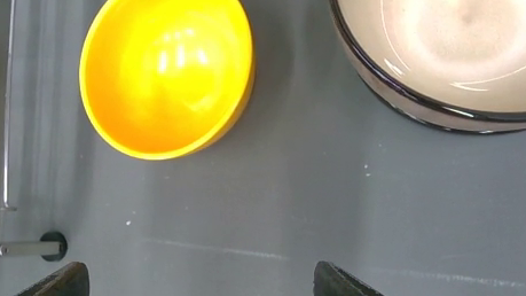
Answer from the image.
How far is it from the fingertips to the cream-white bowl located at column 457, row 22 in cm? No need to be exact. 17
gripper has to go left to reach the yellow-green round bowl located at column 167, row 63? yes
Given the gripper's current pointing direction, how far ahead of the fingertips is the yellow-green round bowl located at column 167, row 63 in cm? No need to be exact. 18
